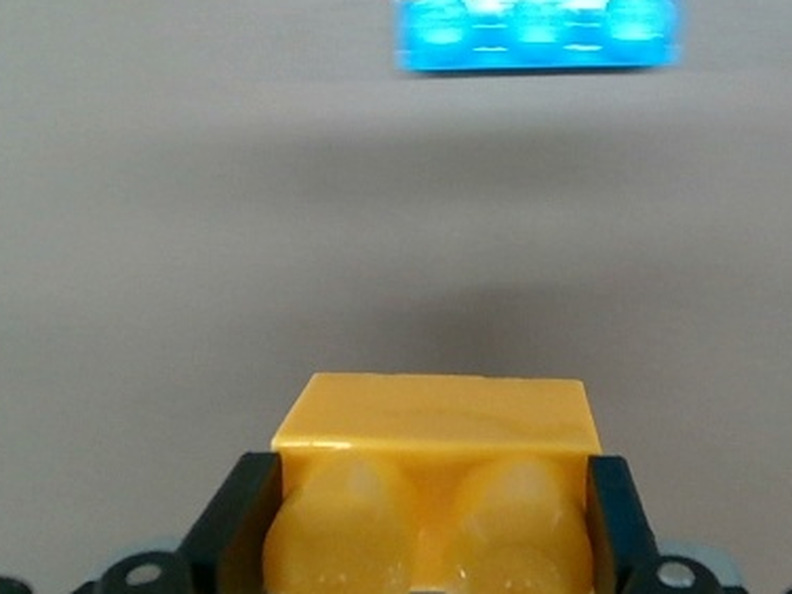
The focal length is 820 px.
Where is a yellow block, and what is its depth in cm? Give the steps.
Location: (424, 481)
Edge pixels: (282, 502), (581, 510)
Span in the image = sqrt((581 - 282)^2 + (510 - 502)^2) = 299 px
Real span ≈ 5.2 cm
Depth = focal length * real span / span in the image = 820 * 5.2 / 299 = 14.3 cm
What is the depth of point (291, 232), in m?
0.339
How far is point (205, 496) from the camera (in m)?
0.358
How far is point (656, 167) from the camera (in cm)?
33.2
